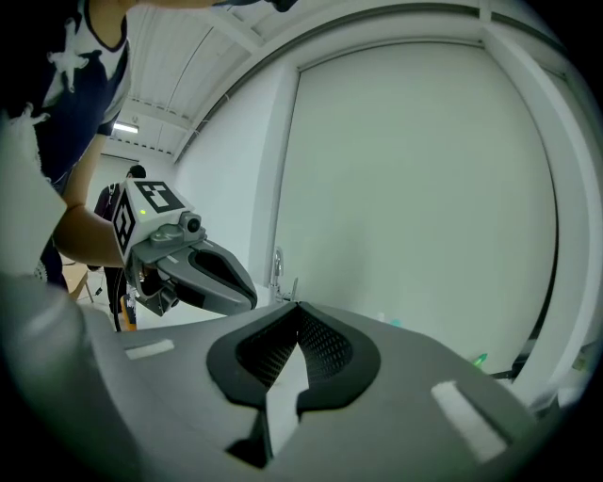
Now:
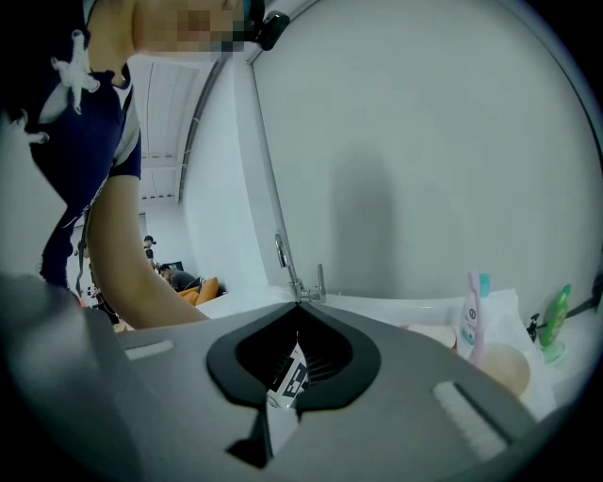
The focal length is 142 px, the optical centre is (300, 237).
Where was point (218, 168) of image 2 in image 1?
[233, 158]
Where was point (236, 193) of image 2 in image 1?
[244, 192]
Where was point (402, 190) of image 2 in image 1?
[372, 245]
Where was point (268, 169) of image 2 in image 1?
[277, 182]
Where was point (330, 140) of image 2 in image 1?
[336, 185]
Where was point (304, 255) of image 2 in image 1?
[283, 264]
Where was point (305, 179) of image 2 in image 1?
[306, 206]
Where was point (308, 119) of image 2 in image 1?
[327, 158]
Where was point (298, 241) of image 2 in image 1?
[282, 251]
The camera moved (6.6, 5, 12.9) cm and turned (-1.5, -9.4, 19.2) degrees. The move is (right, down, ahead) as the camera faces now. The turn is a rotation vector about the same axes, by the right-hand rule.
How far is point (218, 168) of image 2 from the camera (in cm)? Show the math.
Same point in image 1: (233, 158)
Lens distortion: too large to triangulate
Estimated depth: about 87.2 cm
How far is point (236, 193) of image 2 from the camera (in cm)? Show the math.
Same point in image 1: (244, 192)
Lens distortion: small
Corrected for the turn = (244, 192) rotated by (1.5, 9.4, -19.2) degrees = (257, 207)
Shift in x = 257 - 236 = 21 px
Pixels from centre = 257 - 300 = -43 px
Depth = (focal length * move right - pixels from centre * move ahead) / shift = (142 * 6.6 - (-43) * 12.9) / 21 = (937.2 - (-554.7)) / 21 = 1491.9 / 21 = 71.0 cm
